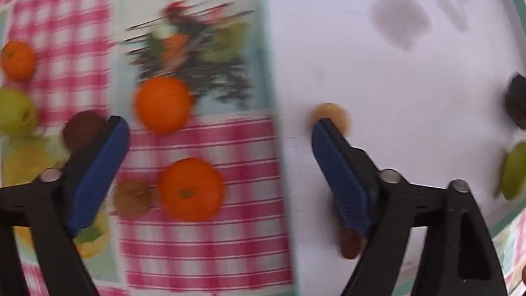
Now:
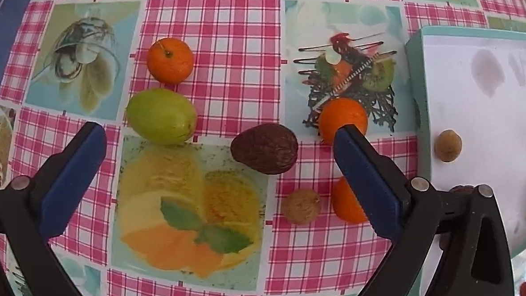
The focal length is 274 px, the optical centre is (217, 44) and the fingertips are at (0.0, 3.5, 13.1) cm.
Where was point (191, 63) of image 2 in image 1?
[34, 60]
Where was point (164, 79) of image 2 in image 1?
[18, 78]
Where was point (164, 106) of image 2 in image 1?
[4, 101]
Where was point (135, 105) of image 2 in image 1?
out of view
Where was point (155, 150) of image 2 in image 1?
[19, 145]
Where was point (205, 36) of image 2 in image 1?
[50, 31]
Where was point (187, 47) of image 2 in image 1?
[29, 45]
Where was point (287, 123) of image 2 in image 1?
[117, 109]
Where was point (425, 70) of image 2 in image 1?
[271, 28]
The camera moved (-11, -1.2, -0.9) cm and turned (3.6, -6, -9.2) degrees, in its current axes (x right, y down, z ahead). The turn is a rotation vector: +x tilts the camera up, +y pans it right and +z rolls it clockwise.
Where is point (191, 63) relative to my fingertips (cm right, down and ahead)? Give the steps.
Match in image 1: (34, 60)
Lens distortion: too large to triangulate
Estimated depth ~ 20.3 cm
Right of the camera = (x - centre x) * depth / focal length = (191 - 217) * 20.3 / 274 = -1.9 cm
Down from the camera = (y - centre y) * depth / focal length = (63 - 44) * 20.3 / 274 = 1.4 cm
From the fingertips = (right, down, depth) - fingertips = (-1.9, 1.4, 20.3) - (0.0, 3.5, 13.1) = (-1.9, -2.1, 7.2) cm
Between the fingers? no
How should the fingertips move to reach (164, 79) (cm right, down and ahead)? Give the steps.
Match in image 1: (18, 78)
Lens distortion: too large to triangulate
Estimated depth ~ 19.8 cm
Right of the camera = (x - centre x) * depth / focal length = (164 - 217) * 19.8 / 274 = -3.8 cm
Down from the camera = (y - centre y) * depth / focal length = (79 - 44) * 19.8 / 274 = 2.5 cm
From the fingertips = (right, down, depth) - fingertips = (-3.8, 2.5, 19.8) - (0.0, 3.5, 13.1) = (-3.8, -1.0, 6.7) cm
Between the fingers? no
